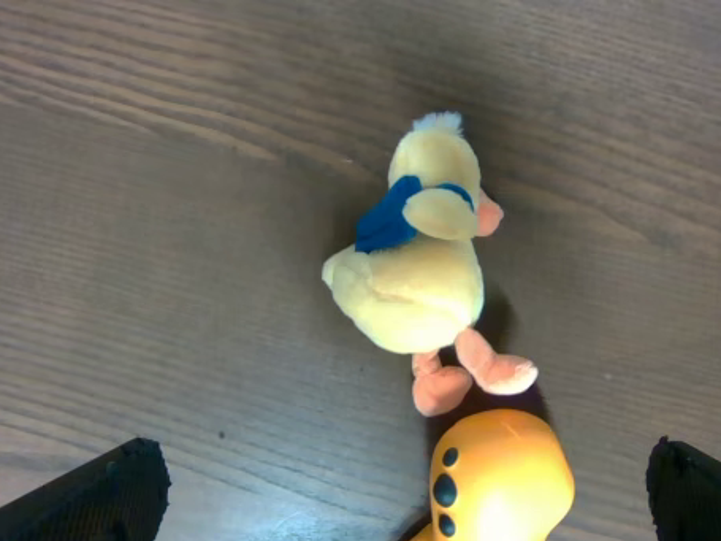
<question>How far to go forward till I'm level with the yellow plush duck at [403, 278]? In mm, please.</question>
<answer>135 millimetres.</answer>
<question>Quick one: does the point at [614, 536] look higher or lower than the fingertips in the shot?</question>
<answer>The point at [614, 536] is lower in the shot.</answer>
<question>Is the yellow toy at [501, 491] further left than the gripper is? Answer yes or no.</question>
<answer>no</answer>
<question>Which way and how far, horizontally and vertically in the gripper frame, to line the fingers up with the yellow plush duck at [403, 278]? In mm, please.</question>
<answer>Shift 1 millimetre right and 25 millimetres down.</answer>
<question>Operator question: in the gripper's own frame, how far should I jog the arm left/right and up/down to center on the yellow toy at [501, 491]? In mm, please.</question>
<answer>Shift 43 millimetres right and 101 millimetres down.</answer>
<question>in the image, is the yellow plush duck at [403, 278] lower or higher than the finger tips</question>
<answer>In the image, the yellow plush duck at [403, 278] appears higher than the finger tips.</answer>
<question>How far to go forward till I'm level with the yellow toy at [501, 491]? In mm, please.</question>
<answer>87 millimetres more.</answer>
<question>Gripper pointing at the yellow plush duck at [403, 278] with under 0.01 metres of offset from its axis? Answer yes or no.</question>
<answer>no</answer>
